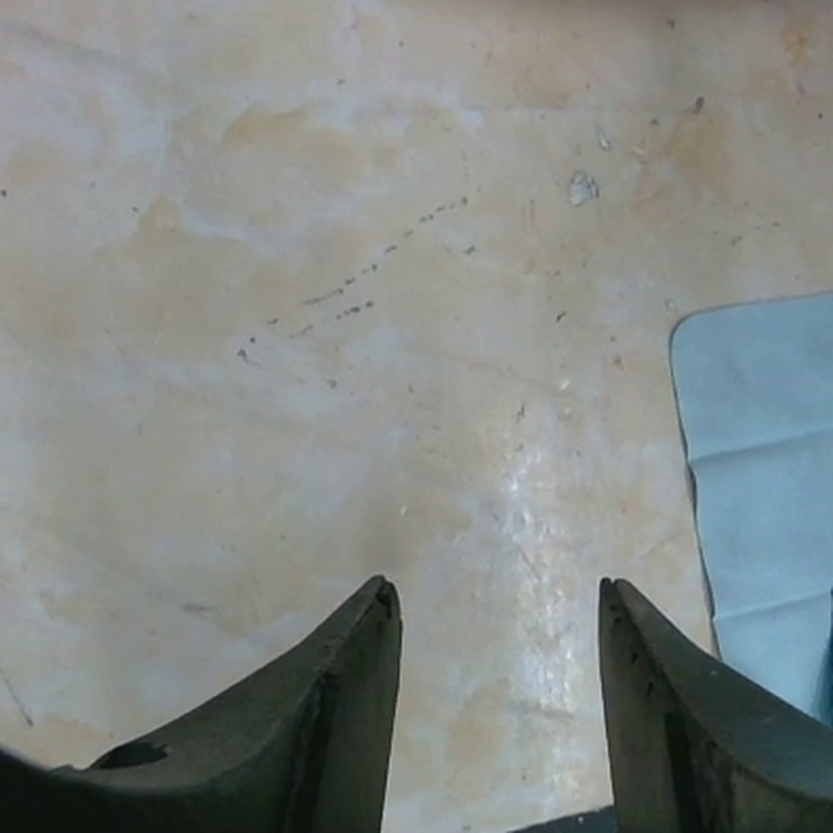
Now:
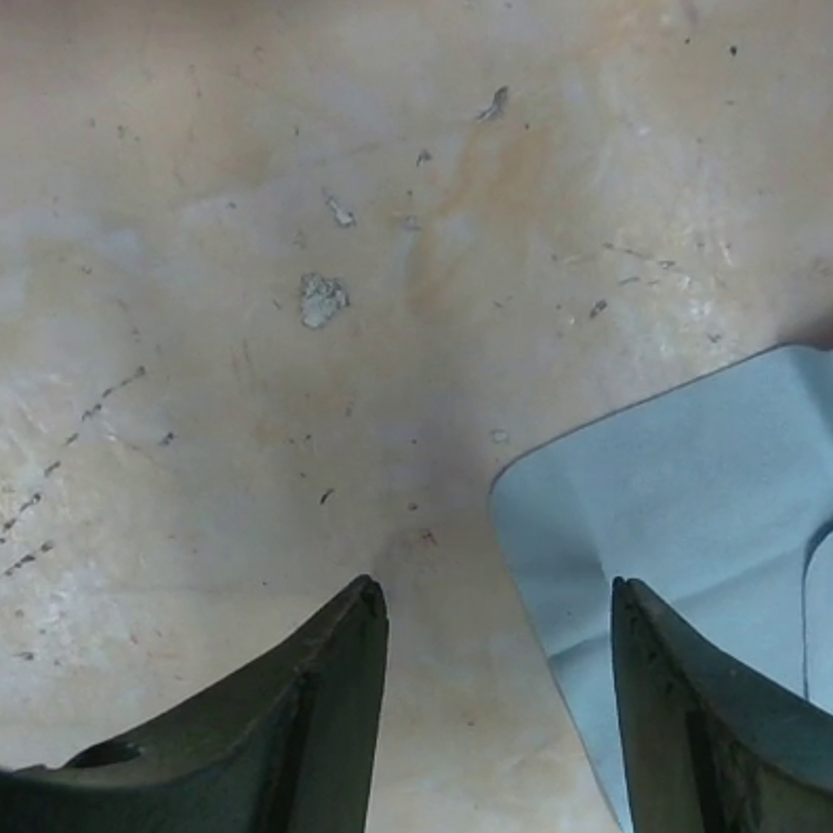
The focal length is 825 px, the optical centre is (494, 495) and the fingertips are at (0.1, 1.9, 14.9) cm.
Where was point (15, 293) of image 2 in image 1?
[400, 130]
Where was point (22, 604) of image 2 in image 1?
[340, 343]
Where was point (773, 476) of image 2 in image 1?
[831, 373]
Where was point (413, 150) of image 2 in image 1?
[649, 117]
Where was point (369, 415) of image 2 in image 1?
[596, 269]
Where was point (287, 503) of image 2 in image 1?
[535, 315]
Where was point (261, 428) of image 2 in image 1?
[530, 259]
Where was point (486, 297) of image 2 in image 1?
[676, 215]
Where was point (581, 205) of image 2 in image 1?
[734, 176]
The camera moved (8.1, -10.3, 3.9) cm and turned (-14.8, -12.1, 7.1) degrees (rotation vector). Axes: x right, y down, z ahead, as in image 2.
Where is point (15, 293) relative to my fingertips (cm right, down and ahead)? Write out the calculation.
Match in image 1: (400, 130)
Lens distortion: small
Corrected for the turn = (400, 130) rotated by (14.8, 12.1, -7.1) degrees = (508, -154)
Disparity in x = 508 - 15 = 493 px
Pixels from centre = 508 - 494 = 14 px
Depth = (focal length * move right - pixels from centre * move ahead) / disparity = (825 * 8.1 - 14 * 3.9) / 493 = (6682.5 - 54.6) / 493 = 6627.9 / 493 = 13.4 cm
Right of the camera = (x - centre x) * depth / focal length = (15 - 494) * 13.4 / 825 = -7.8 cm
Down from the camera = (y - centre y) * depth / focal length = (293 - 495) * 13.4 / 825 = -3.3 cm
From the fingertips = (right, down, depth) - fingertips = (-7.8, -3.3, 13.4) - (0.1, 1.9, 14.9) = (-7.9, -5.2, -1.5) cm
If I closed now, would that point be between the fingertips? no
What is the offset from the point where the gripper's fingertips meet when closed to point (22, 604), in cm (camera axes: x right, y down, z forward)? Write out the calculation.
Match in image 1: (340, 343)
Lens distortion: small
Corrected for the turn = (340, 343) rotated by (14.8, 12.1, -7.1) degrees = (479, 123)
Disparity in y = 123 - 604 = -481 px
Pixels from centre = 123 - 495 = -372 px
Depth = (focal length * move down - pixels from centre * move ahead) / disparity = (825 * (-10.3) - (-372) * 3.9) / (-481) = (-8497.5 - (-1450.8)) / (-481) = -7046.7 / (-481) = 14.7 cm
Right of the camera = (x - centre x) * depth / focal length = (22 - 494) * 14.7 / 825 = -8.4 cm
Down from the camera = (y - centre y) * depth / focal length = (604 - 495) * 14.7 / 825 = 1.9 cm
From the fingertips = (right, down, depth) - fingertips = (-8.4, 1.9, 14.7) - (0.1, 1.9, 14.9) = (-8.5, 0.0, -0.2) cm
If I closed now, would that point be between the fingertips? no
